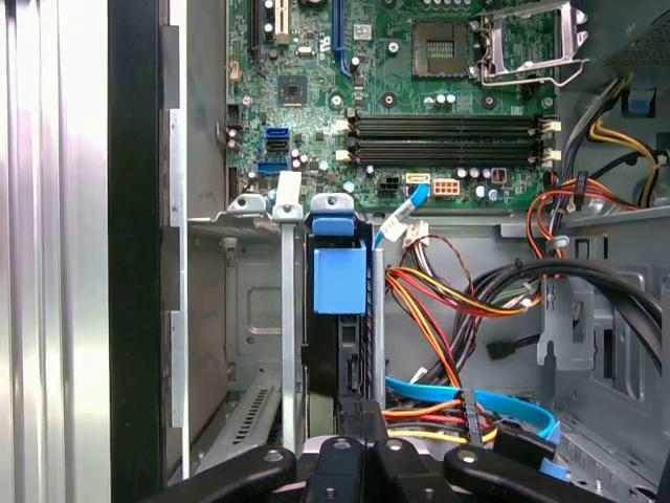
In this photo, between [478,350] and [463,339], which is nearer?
[463,339]

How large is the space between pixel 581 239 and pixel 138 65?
274mm

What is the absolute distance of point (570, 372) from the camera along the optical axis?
0.29 metres

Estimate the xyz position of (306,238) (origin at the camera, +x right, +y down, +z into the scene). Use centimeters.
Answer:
(-1.2, -0.8, 17.0)

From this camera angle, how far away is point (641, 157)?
1.043 ft

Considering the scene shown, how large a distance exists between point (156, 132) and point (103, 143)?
0.706 feet

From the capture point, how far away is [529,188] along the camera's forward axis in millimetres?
308

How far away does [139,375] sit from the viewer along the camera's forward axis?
0.15 meters

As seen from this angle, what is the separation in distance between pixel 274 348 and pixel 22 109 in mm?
274

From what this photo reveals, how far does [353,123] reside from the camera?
29.5cm

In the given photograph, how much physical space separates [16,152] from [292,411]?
0.32m

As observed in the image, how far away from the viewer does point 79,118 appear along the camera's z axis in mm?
324

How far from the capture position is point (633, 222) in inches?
8.98

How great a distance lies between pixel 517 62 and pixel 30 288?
41.5 centimetres

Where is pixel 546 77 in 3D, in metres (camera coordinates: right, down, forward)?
(0.155, -0.131, 0.299)

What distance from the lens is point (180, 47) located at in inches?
6.17

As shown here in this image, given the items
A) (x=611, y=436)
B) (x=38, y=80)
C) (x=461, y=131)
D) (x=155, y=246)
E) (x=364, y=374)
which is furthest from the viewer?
(x=38, y=80)

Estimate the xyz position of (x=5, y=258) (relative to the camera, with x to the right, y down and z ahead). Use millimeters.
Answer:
(-261, 1, 324)

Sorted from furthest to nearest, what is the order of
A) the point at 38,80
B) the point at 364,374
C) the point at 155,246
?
the point at 38,80
the point at 364,374
the point at 155,246

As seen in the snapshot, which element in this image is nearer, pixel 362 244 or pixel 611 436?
pixel 362 244

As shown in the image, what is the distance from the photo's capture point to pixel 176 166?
0.16 m

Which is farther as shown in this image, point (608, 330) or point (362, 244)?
point (608, 330)

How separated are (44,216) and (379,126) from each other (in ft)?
0.89
